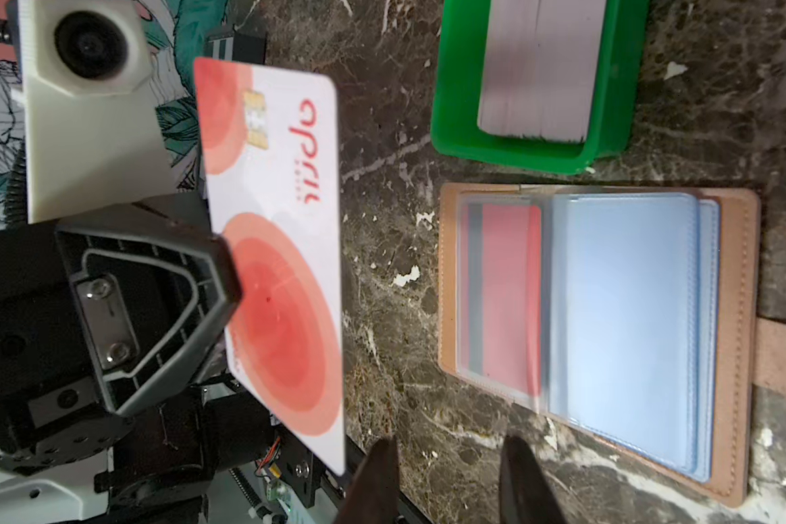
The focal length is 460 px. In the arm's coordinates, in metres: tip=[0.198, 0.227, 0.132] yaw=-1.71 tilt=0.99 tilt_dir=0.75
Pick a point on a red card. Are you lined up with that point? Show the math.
Red card: pixel (509, 294)
Going straight down, the gripper lands at: (682, 365)
Gap right in the image ≈ -0.078 m
Gap up in the image ≈ 0.019 m
Image right, in the arm's axes = (cos(yaw), sin(yaw)) = (cos(-1.71), sin(-1.71)) = (-0.139, -0.990)
Image up, in the arm's axes = (-sin(yaw), cos(yaw)) = (0.990, -0.139)
Move = gap right × image right + gap up × image up = -0.078 × (-0.139, -0.990) + 0.019 × (0.990, -0.139) = (0.030, 0.075) m
Goal = tip + move = (0.198, 0.227) + (0.030, 0.075) = (0.228, 0.302) m
Distance to move = √(0.030² + 0.075²) = 0.081 m
Lined up (within 0.02 m)? 0.081 ≥ 0.02, so no
